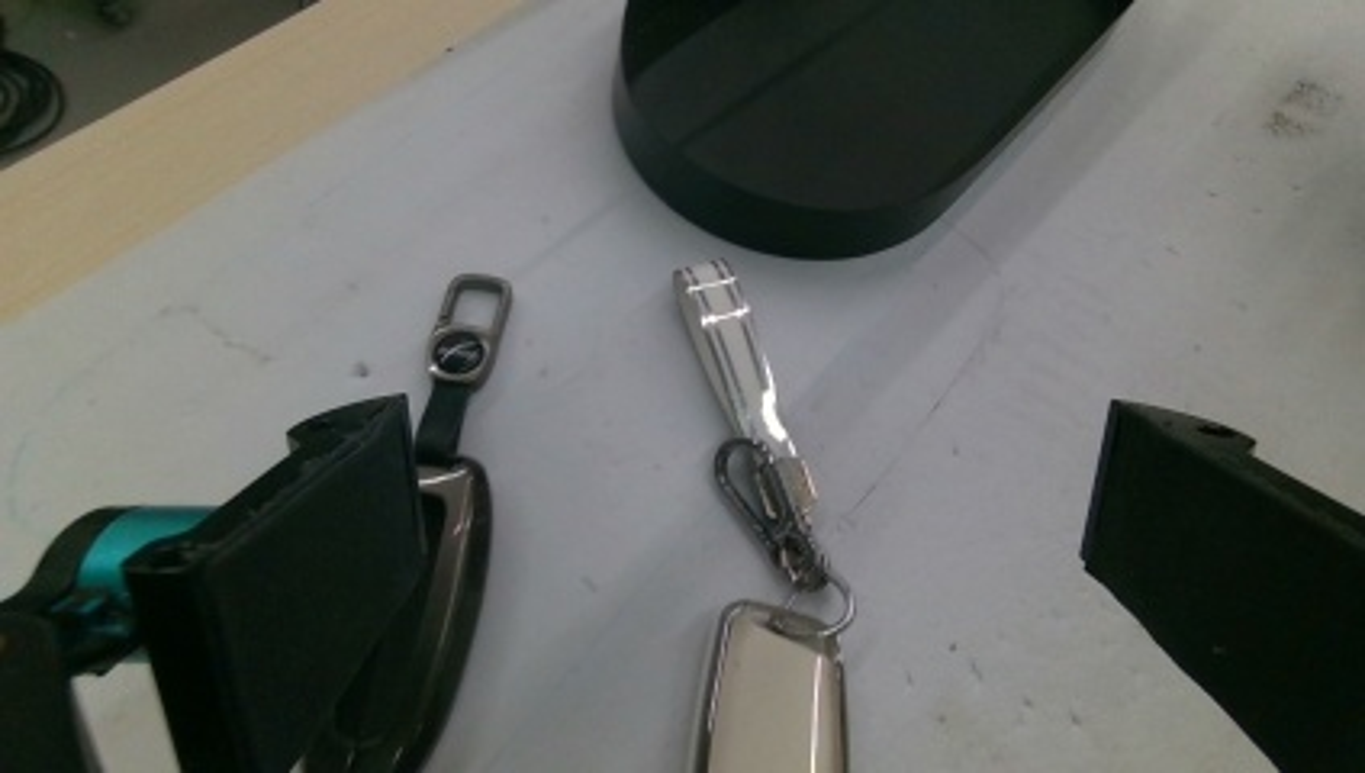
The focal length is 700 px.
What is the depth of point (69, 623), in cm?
6.4
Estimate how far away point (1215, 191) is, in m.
0.297
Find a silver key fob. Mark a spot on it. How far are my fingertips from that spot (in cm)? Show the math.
Where the fingertips would meet: pixel (742, 432), depth ≈ 11.4 cm
Silver key fob: pixel (774, 723), depth ≈ 18.1 cm
Forward = object depth − fingertip depth = 18.1 − 11.4 = 6.7 cm
Right of the fingertips ≈ 1.4 cm
Down from the fingertips ≈ 8.0 cm
Straight-line distance = √(forward² + right² + down²) = √(6.7² + 1.4² + 8.0²) = 10.5 cm
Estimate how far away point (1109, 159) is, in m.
0.299
